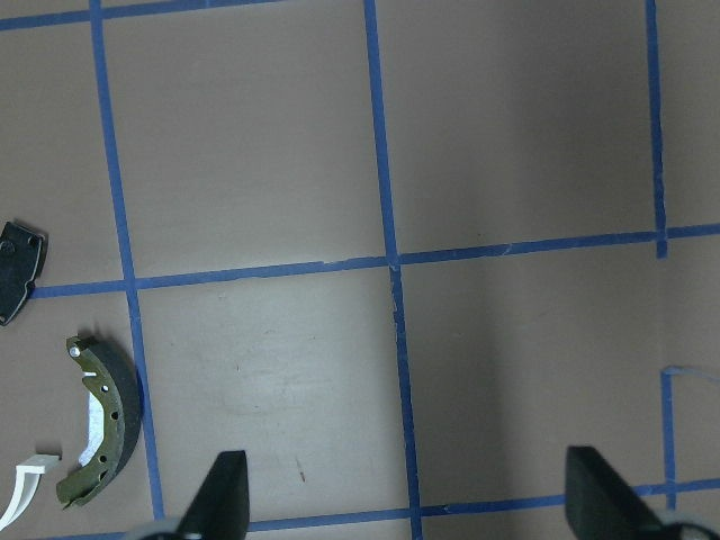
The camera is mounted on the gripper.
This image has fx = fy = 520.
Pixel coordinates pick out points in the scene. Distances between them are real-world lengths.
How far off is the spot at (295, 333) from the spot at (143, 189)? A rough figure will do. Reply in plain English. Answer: About 19 centimetres.
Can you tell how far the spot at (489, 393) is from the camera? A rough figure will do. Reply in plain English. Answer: Roughly 48 centimetres.
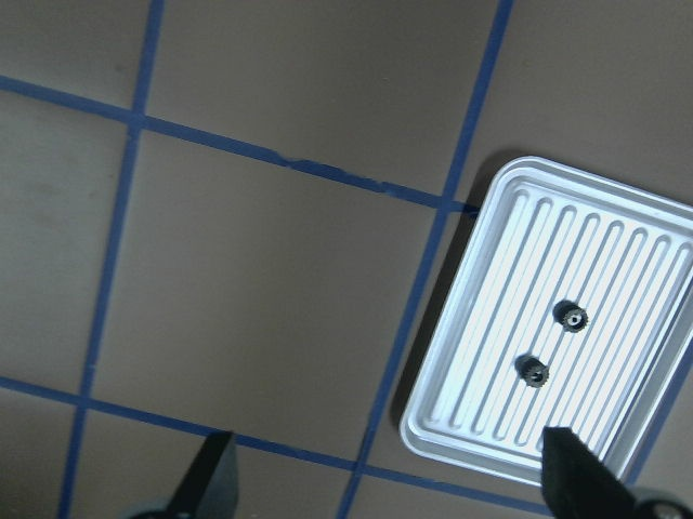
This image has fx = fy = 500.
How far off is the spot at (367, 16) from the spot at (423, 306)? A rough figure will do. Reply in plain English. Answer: About 22 centimetres.
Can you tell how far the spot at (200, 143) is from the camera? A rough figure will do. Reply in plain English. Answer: Roughly 37 centimetres.
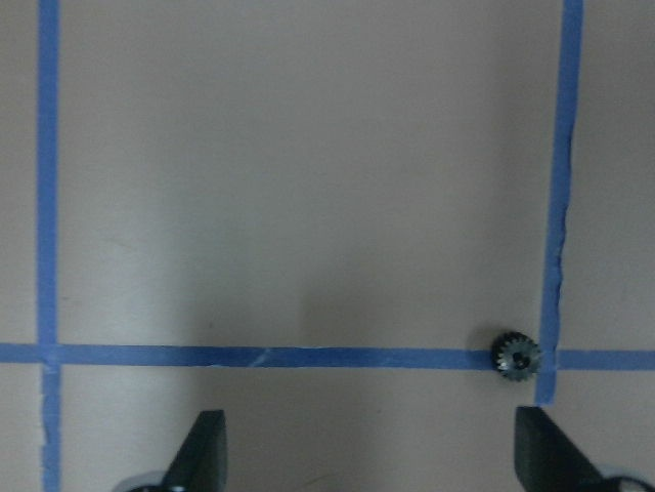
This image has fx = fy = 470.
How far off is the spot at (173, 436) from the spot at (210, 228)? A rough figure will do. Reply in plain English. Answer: About 10 centimetres.
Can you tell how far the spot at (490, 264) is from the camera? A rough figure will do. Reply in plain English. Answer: Roughly 23 centimetres.
